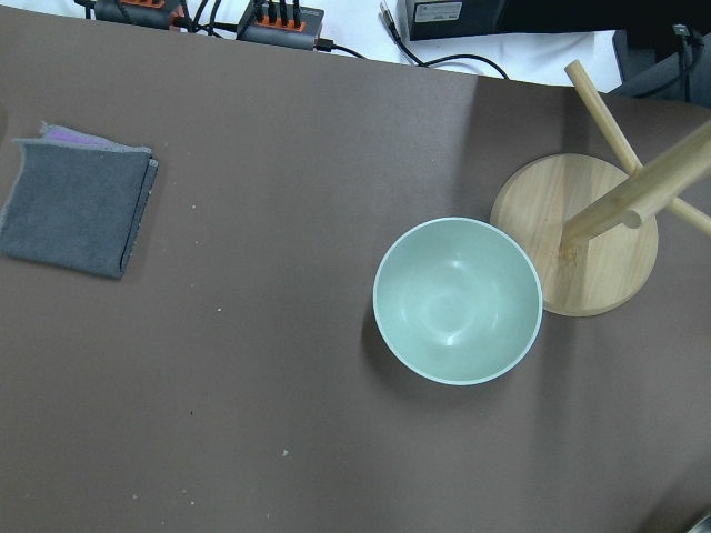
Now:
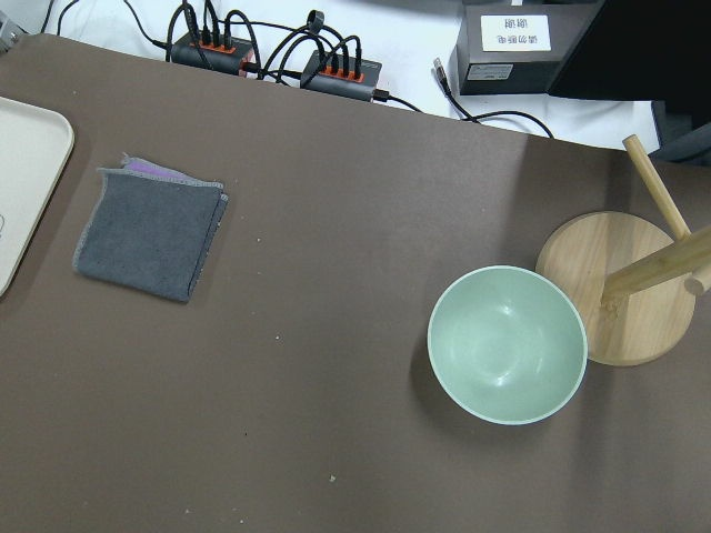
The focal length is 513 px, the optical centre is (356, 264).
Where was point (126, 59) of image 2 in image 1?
[39, 18]
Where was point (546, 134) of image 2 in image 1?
[499, 76]
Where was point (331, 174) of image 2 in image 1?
[268, 131]
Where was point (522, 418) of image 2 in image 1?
[478, 377]
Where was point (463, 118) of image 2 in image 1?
[414, 64]
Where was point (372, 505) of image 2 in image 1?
[328, 477]
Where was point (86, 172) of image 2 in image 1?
[3, 145]
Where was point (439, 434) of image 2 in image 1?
[394, 399]
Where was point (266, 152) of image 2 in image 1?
[196, 111]
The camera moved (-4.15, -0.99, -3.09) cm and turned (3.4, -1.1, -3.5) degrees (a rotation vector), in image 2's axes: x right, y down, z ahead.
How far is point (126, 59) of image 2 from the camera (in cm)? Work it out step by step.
Match in image 1: (39, 18)
Lens distortion: small
Without the rotation = (39, 18) rotated by (-3.4, 1.1, 3.5) degrees = (75, 39)
Shift in x = 75 - 126 = -51 px
Pixels from centre = 75 - 356 = -281 px
Depth = (focal length * move right - pixels from centre * move ahead) / shift = (513 * (-4.15) - (-281) * (-3.09)) / (-51) = (-2128.95 - 868.29) / (-51) = -2997.24 / (-51) = 58.8 cm
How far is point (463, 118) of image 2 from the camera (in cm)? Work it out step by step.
Match in image 1: (414, 64)
Lens distortion: small
Without the rotation = (414, 64) rotated by (-3.4, 1.1, 3.5) degrees = (434, 102)
Shift in x = 434 - 463 = -29 px
Pixels from centre = 434 - 356 = 78 px
Depth = (focal length * move right - pixels from centre * move ahead) / shift = (513 * (-4.15) - 78 * (-3.09)) / (-29) = (-2128.95 - (-241.02)) / (-29) = -1887.93 / (-29) = 65.1 cm
